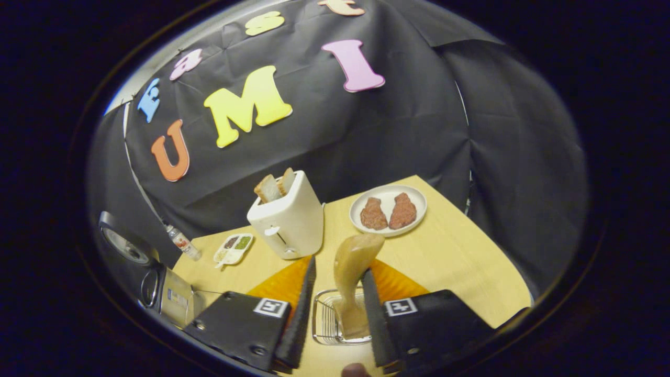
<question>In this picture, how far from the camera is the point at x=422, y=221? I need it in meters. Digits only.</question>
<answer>0.356</answer>
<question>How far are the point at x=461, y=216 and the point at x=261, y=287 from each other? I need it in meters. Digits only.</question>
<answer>0.414</answer>
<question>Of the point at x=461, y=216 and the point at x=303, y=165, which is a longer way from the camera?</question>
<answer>point at x=303, y=165</answer>
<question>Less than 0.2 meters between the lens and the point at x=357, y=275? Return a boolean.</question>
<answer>True</answer>
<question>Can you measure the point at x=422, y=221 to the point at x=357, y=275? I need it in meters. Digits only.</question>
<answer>0.308</answer>
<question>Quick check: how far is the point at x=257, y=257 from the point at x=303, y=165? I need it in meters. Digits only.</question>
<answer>0.417</answer>
